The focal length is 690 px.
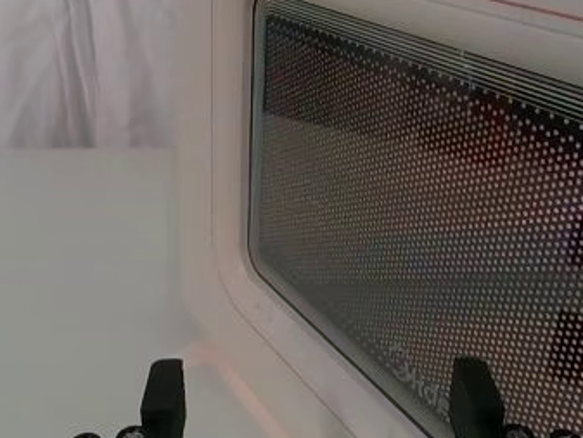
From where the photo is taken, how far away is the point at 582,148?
0.163 meters

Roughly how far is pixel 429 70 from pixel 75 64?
1.765 ft

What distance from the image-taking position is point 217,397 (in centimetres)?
34.9

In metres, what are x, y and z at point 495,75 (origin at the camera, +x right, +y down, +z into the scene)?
(0.052, -0.037, 0.174)

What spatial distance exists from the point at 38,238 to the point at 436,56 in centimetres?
37.3

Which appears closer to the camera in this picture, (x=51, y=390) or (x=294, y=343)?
(x=294, y=343)

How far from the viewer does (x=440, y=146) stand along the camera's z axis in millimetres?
200

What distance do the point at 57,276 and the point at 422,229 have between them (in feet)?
0.982

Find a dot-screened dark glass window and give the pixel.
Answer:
(550, 286)

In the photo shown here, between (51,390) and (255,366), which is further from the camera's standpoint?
(51,390)

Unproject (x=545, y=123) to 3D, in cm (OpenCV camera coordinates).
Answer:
(6.3, -2.4, 16.8)

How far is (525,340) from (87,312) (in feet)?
0.943

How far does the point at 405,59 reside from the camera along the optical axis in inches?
7.84

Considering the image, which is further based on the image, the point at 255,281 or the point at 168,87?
the point at 168,87

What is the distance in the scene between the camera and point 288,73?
25.2 centimetres

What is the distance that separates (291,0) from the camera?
0.776ft

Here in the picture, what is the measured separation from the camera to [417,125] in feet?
0.672

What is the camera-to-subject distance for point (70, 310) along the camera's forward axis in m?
0.413
